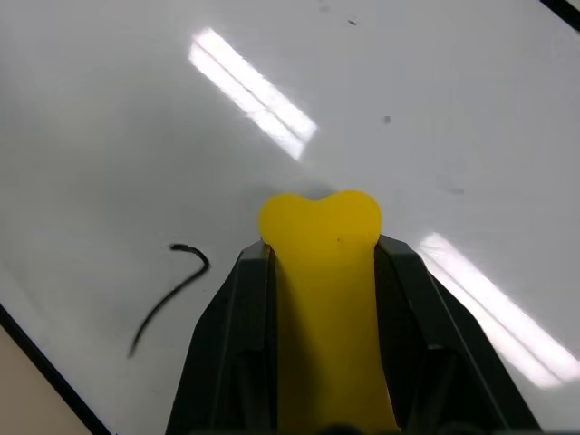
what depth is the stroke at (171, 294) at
11.8 centimeters.
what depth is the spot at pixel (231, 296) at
7.1 centimeters.
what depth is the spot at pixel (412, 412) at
6.8 centimeters.
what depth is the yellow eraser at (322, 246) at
8.9 centimeters.
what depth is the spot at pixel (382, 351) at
8.2 centimeters.
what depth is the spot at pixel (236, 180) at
12.7 centimeters.
